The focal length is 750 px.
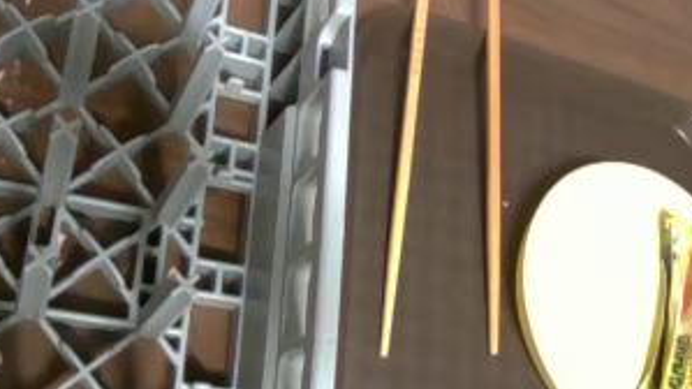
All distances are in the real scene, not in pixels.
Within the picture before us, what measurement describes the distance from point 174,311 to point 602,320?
11.30 inches

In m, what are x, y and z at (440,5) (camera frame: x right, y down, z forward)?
(0.061, -0.122, 0.506)

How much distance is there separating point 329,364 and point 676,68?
42.6 cm

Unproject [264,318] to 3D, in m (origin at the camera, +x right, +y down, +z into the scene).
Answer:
(-0.036, 0.055, 0.329)

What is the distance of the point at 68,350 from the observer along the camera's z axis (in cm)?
31.4

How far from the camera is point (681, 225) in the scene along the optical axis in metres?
0.508

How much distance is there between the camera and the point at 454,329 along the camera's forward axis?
0.421 metres

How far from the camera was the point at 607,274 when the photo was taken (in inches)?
18.91

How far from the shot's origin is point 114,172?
0.359 m

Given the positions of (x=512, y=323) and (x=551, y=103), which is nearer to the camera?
(x=512, y=323)

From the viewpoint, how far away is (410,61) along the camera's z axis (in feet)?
1.536

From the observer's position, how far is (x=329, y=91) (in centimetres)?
32.6

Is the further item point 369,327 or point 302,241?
point 369,327

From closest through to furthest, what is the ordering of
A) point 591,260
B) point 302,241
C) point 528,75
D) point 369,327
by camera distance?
point 302,241, point 369,327, point 591,260, point 528,75

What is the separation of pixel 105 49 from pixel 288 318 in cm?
17.1

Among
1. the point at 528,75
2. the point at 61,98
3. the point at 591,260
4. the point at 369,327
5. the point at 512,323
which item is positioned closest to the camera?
the point at 61,98

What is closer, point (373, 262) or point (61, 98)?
point (61, 98)

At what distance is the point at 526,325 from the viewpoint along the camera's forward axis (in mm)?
430

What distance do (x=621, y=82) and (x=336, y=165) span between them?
316 mm

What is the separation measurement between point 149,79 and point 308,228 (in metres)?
0.123

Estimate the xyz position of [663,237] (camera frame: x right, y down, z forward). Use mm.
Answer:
(208, 29, 506)

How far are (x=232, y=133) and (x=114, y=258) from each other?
9.4cm

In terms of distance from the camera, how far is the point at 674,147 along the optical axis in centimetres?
54.9
